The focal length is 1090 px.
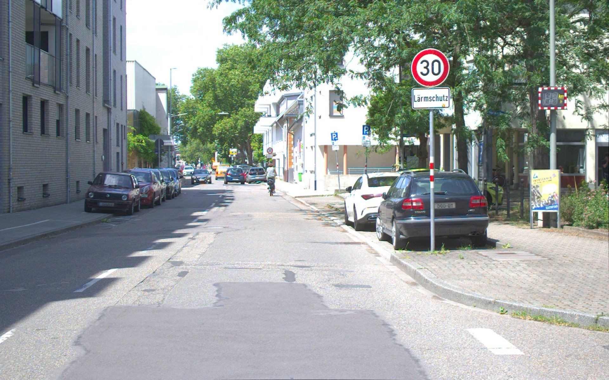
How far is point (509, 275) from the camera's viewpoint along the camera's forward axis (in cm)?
1439

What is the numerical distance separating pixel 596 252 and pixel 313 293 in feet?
20.5

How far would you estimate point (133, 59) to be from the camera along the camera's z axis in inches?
2510

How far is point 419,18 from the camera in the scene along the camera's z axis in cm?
2539

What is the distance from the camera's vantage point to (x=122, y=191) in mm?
36595

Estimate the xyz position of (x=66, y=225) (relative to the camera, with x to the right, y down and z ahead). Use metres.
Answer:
(-6.21, 1.04, 28.64)

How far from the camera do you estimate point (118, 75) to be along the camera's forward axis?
56553 millimetres

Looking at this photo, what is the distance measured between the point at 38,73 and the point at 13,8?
130 inches

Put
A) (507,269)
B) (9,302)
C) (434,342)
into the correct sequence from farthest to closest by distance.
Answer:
(507,269)
(9,302)
(434,342)

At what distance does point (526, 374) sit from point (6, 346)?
442 centimetres

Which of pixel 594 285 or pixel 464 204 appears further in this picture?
pixel 464 204

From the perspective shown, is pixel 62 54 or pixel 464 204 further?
pixel 62 54

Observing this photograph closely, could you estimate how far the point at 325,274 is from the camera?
15.6 m

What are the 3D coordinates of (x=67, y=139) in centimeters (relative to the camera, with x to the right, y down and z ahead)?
(-871, -173, 4030)

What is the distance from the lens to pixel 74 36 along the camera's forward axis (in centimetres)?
4166

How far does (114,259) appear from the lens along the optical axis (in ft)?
59.7

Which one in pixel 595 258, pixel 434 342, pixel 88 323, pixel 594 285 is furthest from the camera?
pixel 595 258

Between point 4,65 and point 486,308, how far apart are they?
2318cm

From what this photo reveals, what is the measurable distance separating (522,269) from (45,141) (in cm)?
2470

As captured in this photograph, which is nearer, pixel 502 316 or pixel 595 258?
pixel 502 316

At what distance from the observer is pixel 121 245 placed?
70.7 feet

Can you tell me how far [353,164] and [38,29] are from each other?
27.2 meters

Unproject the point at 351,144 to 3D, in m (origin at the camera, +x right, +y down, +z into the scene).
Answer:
(2.93, -2.48, 64.96)
